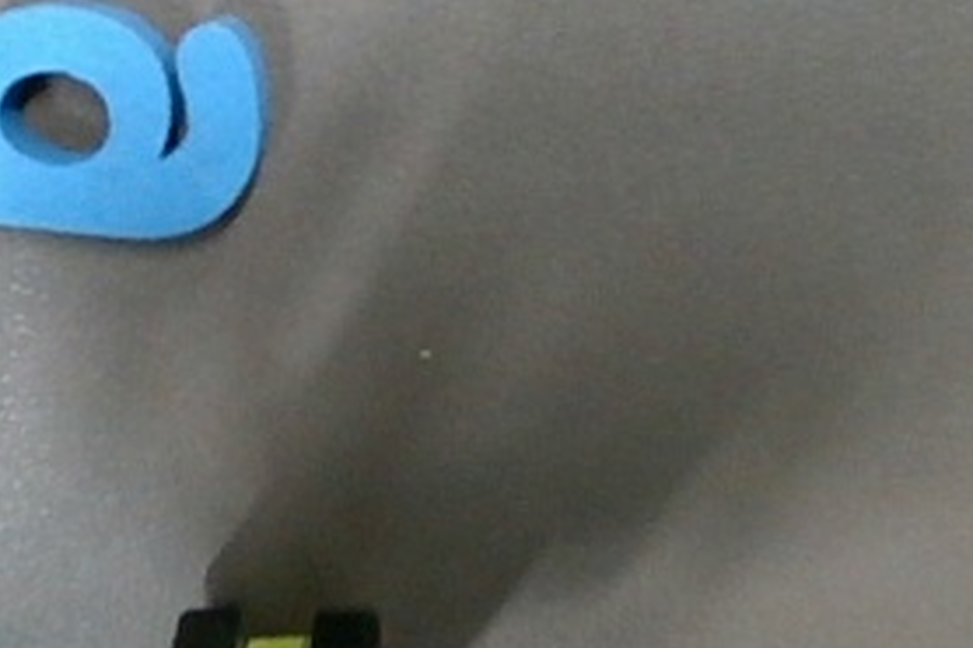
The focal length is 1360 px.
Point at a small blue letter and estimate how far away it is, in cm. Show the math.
Position in the image: (169, 173)
Edge pixels: (90, 232), (115, 9)
Apparent size = √((115 - 90)² + (232 - 9)²) = 224 px
Actual size ≈ 2.3 cm
Depth = focal length × actual size / apparent size = 1360 × 2.3 / 224 = 14.0 cm
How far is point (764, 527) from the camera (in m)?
0.155
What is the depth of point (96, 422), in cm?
15.4
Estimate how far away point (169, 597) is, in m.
0.159
